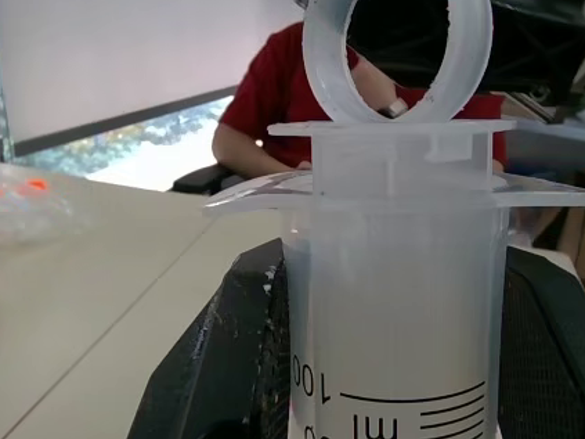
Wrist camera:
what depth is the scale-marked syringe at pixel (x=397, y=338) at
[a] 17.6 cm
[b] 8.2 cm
[b]
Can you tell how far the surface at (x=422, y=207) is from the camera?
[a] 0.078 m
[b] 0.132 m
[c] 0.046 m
[a]
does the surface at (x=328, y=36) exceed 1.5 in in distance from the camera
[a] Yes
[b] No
[a]
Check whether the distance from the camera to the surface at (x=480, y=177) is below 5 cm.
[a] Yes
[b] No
[b]
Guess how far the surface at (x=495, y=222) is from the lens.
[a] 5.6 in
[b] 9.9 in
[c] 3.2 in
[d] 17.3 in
[c]
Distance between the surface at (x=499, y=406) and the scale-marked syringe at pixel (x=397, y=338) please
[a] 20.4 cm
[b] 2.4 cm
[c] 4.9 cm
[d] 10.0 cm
[b]
